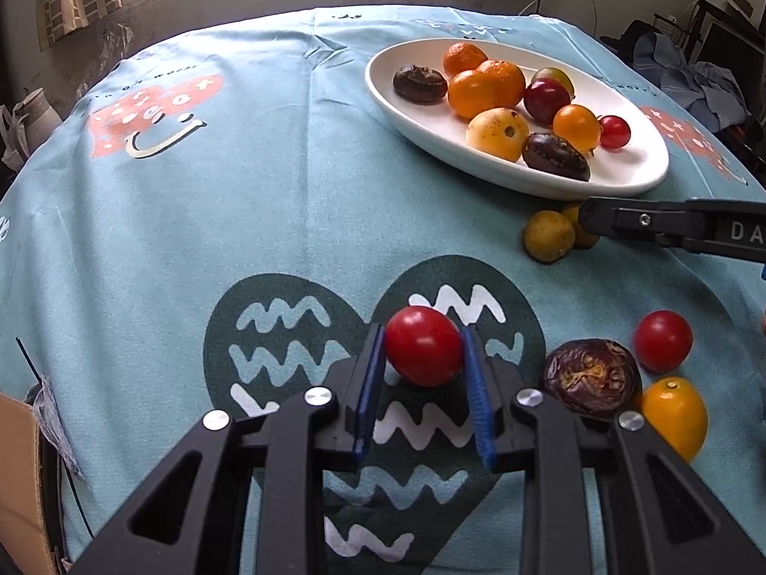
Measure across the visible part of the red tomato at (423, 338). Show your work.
True span ~ 2.9 cm
Opposite edges: (422, 386), (425, 305)
Span in the image = sqrt((425 - 422)**2 + (386 - 305)**2) = 81 px
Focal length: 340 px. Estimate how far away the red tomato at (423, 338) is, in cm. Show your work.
Distance = focal length * true span / span in the image = 340 * 2.9 / 81 = 12.2 cm
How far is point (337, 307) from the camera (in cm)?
14.2
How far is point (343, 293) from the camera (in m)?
0.147
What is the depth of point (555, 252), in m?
0.162
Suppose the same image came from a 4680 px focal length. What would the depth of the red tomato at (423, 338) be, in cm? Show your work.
Distance = focal length * true span / span in the image = 4680 * 2.9 / 81 = 167.6 cm
